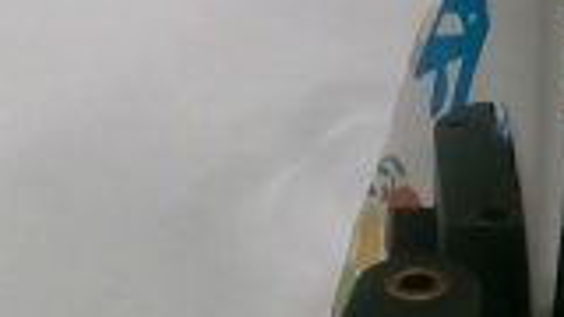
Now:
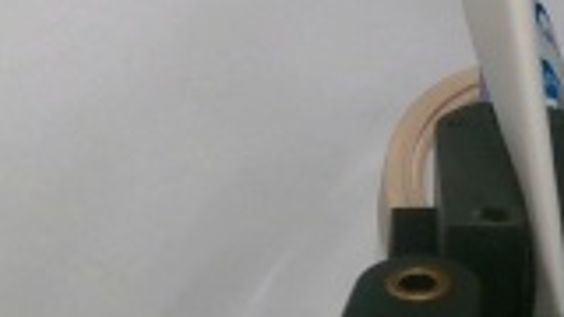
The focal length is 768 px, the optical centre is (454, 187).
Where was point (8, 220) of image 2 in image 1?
[66, 108]
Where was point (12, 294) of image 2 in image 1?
[68, 156]
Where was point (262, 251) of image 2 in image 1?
[277, 161]
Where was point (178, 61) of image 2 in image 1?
[209, 34]
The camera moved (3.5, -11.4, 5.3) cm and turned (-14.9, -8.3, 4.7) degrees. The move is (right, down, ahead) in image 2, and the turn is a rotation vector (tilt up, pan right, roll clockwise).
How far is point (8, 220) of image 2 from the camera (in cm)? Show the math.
Same point in image 1: (66, 108)
Lens distortion: small
With the camera's turn undone = (66, 108) rotated by (14.9, 8.3, -4.7) degrees = (167, -64)
Disparity in y = -64 - 220 = -284 px
Pixels from centre = -64 - 187 = -251 px
Depth = (focal length * move down - pixels from centre * move ahead) / disparity = (768 * (-11.4) - (-251) * 5.3) / (-284) = (-8755.2 - (-1330.3)) / (-284) = -7424.9 / (-284) = 26.1 cm
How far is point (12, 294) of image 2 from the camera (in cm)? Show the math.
Same point in image 1: (68, 156)
Lens distortion: small
With the camera's turn undone = (68, 156) rotated by (14.9, 8.3, -4.7) degrees = (178, -15)
Disparity in y = -15 - 294 = -309 px
Pixels from centre = -15 - 187 = -202 px
Depth = (focal length * move down - pixels from centre * move ahead) / disparity = (768 * (-11.4) - (-202) * 5.3) / (-309) = (-8755.2 - (-1070.6)) / (-309) = -7684.6 / (-309) = 24.9 cm
